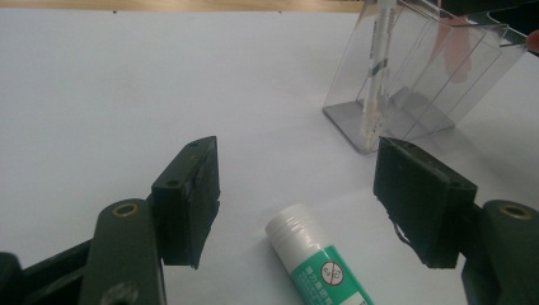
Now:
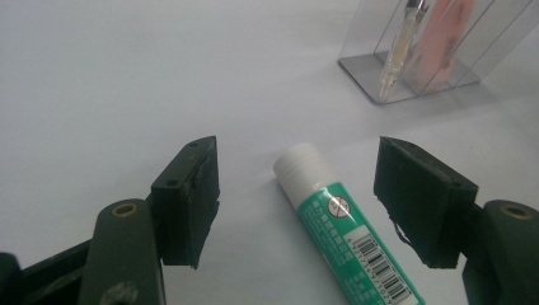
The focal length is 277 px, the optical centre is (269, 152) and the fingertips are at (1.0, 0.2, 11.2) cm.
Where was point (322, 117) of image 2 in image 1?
[310, 169]
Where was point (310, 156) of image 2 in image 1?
[303, 219]
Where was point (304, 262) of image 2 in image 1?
out of view
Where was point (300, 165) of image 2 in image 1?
[293, 229]
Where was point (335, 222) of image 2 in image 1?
[330, 290]
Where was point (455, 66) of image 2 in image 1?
[433, 113]
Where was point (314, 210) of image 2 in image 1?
[308, 277]
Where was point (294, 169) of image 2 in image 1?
[286, 233]
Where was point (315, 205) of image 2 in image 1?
[309, 271]
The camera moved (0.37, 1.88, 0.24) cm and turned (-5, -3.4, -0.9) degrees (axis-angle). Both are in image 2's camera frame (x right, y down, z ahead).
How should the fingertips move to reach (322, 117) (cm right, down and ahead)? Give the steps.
Match in image 1: (310, 169)
Lens distortion: small
Corrected for the turn = (310, 169) rotated by (5, 3.4, 0.9) degrees = (327, 146)
Parallax in y = 146 − 117 = 29 px
Pixels from centre = 146 − 152 = -6 px
Depth = (focal length × move down − pixels from centre × move ahead) ÷ parallax = (277 × 1.88 − (-6) × 0.24) ÷ 29 = (520.76 − (-1.44)) ÷ 29 = 522.2 ÷ 29 = 18.0 cm
Right of the camera = (x − centre x) × depth ÷ focal length = (322 − 269) × 18.0 ÷ 277 = 3.4 cm
Down from the camera = (y − centre y) × depth ÷ focal length = (117 − 152) × 18.0 ÷ 277 = -2.3 cm
From the fingertips = (right, down, depth) − fingertips = (3.4, -2.3, 18.0) − (1.0, 0.2, 11.2) = (2.4, -2.5, 6.8) cm
Would the fingertips close on that exact spot? no
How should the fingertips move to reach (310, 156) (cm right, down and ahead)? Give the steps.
Match in image 1: (303, 219)
Lens distortion: small
Corrected for the turn = (303, 219) rotated by (5, 3.4, 0.9) degrees = (318, 195)
Parallax in y = 195 − 156 = 39 px
Pixels from centre = 195 − 152 = 43 px
Depth = (focal length × move down − pixels from centre × move ahead) ÷ parallax = (277 × 1.88 − 43 × 0.24) ÷ 39 = (520.76 − 10.32) ÷ 39 = 510.44 ÷ 39 = 13.1 cm
Right of the camera = (x − centre x) × depth ÷ focal length = (310 − 269) × 13.1 ÷ 277 = 1.9 cm
Down from the camera = (y − centre y) × depth ÷ focal length = (156 − 152) × 13.1 ÷ 277 = 0.2 cm
From the fingertips = (right, down, depth) − fingertips = (1.9, 0.2, 13.1) − (1.0, 0.2, 11.2) = (0.9, 0.0, 1.9) cm
Would the fingertips close on that exact spot? no
